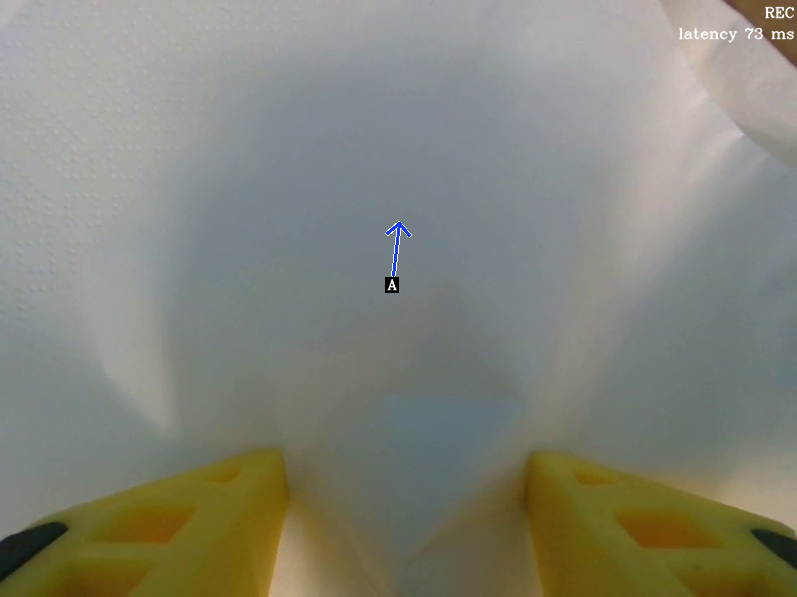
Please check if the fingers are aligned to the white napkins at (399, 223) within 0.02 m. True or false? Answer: False.
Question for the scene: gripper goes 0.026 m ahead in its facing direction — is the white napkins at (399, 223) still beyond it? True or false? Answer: False.
